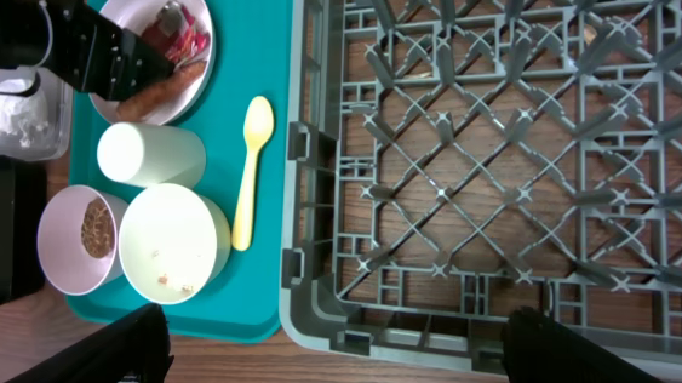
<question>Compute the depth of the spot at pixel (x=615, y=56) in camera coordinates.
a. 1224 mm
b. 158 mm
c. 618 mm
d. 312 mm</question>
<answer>d. 312 mm</answer>
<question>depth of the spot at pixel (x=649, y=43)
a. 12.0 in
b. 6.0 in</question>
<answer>a. 12.0 in</answer>
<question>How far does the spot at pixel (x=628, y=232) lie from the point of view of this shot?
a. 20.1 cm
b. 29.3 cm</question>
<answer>b. 29.3 cm</answer>
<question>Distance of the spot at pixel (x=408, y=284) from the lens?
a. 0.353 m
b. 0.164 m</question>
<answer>a. 0.353 m</answer>
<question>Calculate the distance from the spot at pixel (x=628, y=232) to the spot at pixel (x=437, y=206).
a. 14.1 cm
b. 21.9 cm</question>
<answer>a. 14.1 cm</answer>
